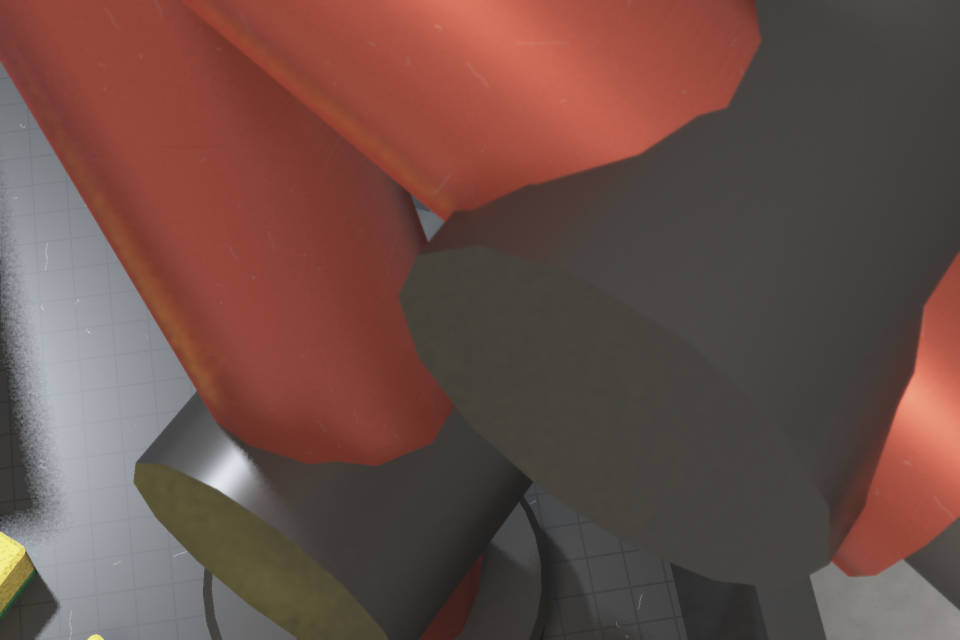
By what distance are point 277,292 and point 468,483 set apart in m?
0.116

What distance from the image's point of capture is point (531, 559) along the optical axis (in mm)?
725

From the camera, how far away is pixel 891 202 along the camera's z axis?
0.351 m

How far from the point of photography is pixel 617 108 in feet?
1.134

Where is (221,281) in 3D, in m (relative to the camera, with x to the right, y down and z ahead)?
(-0.068, -0.010, 0.463)

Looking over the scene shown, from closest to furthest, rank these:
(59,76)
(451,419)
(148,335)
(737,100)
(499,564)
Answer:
(737,100) < (59,76) < (451,419) < (499,564) < (148,335)

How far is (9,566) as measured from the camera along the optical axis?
723 mm

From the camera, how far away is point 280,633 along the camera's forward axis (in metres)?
0.707

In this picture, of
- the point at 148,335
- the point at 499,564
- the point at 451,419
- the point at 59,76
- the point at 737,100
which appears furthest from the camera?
the point at 148,335

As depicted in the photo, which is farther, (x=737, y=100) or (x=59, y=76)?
(x=59, y=76)

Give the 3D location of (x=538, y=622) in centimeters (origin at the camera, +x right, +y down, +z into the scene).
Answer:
(2.4, 12.3, 71.4)

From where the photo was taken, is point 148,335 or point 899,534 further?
point 148,335

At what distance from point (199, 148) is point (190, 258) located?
0.041 m

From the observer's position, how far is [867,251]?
13.62 inches

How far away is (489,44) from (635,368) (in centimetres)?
7.0

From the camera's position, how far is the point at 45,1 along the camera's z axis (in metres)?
0.387

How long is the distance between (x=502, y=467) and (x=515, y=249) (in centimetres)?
23.1

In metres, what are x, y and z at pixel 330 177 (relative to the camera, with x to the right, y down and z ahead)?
(-0.039, -0.037, 0.454)

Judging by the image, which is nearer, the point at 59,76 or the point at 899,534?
the point at 899,534

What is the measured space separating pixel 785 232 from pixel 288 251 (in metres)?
0.163

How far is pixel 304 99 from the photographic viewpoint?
37.0 cm

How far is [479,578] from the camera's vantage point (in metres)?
0.703
